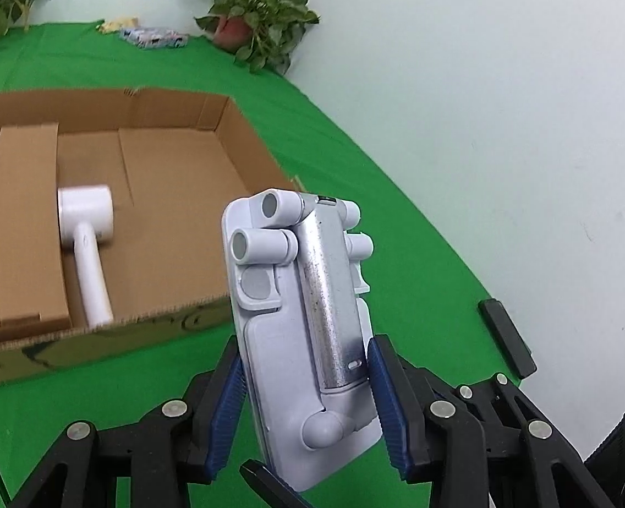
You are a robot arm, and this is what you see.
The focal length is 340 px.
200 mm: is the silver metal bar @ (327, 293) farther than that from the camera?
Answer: Nope.
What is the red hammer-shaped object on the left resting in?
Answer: The hammer-shaped object is white, not red, and it is resting in a cardboard box.
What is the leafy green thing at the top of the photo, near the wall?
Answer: A potted plant
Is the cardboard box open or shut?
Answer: Open
